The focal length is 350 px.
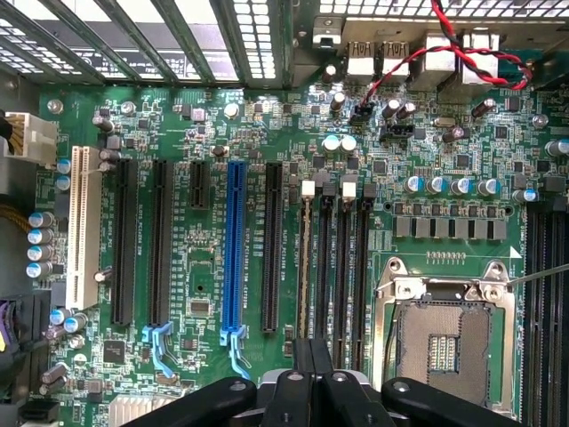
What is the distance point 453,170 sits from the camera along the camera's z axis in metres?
0.19

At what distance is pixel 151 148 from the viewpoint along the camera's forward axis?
0.648ft

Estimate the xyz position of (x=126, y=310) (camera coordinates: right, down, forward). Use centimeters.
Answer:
(-8.5, 5.0, 18.9)

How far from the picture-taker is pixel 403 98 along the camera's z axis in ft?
0.64

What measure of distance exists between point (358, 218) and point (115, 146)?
0.14 m

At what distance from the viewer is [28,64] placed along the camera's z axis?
0.575ft

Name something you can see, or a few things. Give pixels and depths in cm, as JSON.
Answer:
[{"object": "ram", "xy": [305, 258], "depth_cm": 19.0}, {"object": "empty processor socket", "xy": [444, 342], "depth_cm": 19.2}]

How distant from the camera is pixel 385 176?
0.640ft

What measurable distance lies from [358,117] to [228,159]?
7.4 cm

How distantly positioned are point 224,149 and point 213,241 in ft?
0.17

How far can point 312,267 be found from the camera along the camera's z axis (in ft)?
0.64

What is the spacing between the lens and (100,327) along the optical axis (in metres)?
0.20

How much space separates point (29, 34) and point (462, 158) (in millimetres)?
217

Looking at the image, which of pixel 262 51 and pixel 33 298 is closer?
pixel 262 51

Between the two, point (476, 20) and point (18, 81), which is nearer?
point (476, 20)

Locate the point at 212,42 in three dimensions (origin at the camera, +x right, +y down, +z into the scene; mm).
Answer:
(-34, -84, 166)

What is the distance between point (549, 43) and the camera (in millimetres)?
173
